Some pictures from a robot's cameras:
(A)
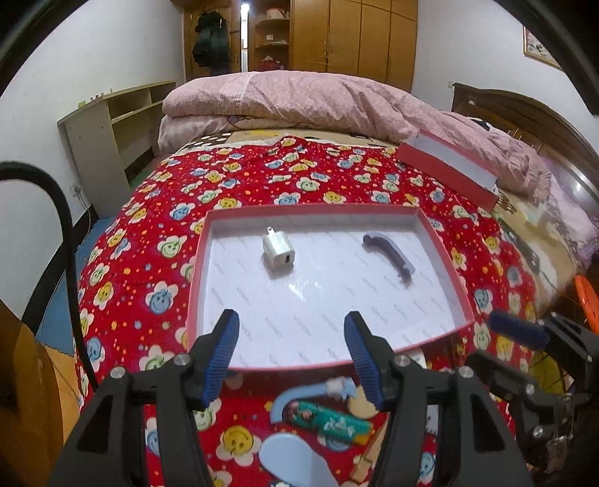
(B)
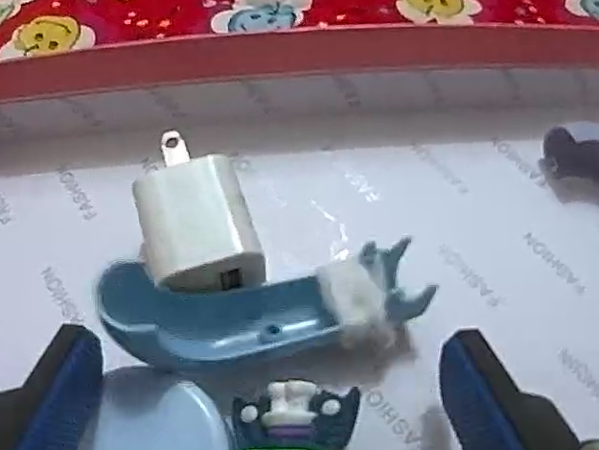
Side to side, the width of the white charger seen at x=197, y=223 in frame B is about 25 mm.
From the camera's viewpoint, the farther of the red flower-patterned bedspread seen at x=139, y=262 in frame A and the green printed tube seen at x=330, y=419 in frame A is the red flower-patterned bedspread.
